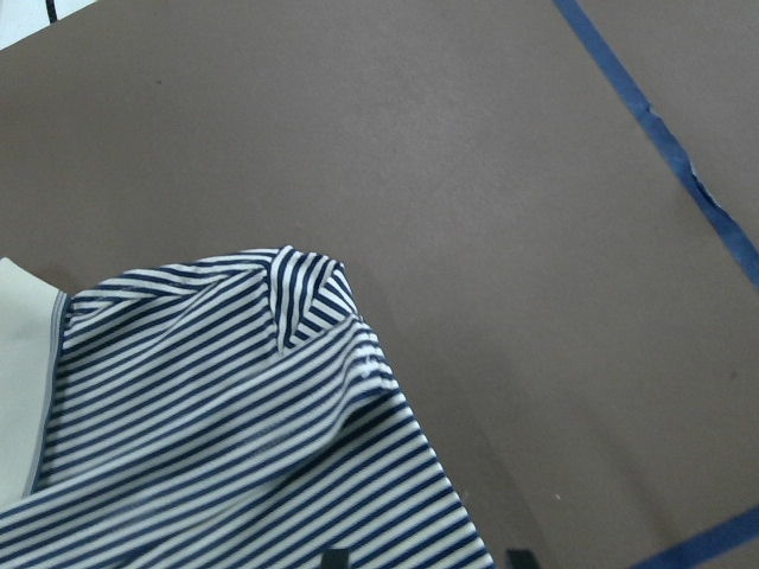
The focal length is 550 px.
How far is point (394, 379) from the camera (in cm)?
22.8
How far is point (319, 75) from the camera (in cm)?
29.9
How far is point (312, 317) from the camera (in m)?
0.244
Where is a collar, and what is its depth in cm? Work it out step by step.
Location: (32, 305)
Opposite edges: (33, 276), (33, 488)
Apparent size = 488 - 276 = 212 px
Physical size ~ 10.3 cm
Depth = focal length * physical size / apparent size = 550 * 10.3 / 212 = 26.7 cm
